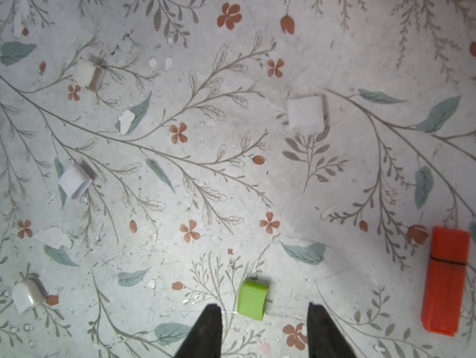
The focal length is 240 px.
TCP approach offset of the red USB drive at <446, 275>: 1.5 in
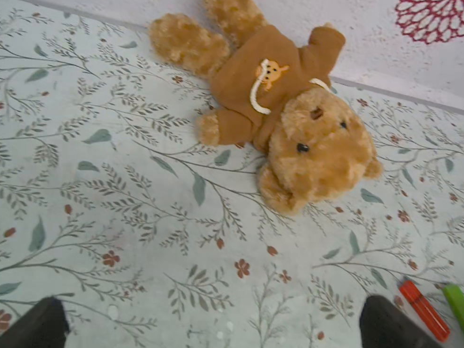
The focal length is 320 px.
TCP approach offset of the brown teddy bear at <282, 111>: 11.1 in
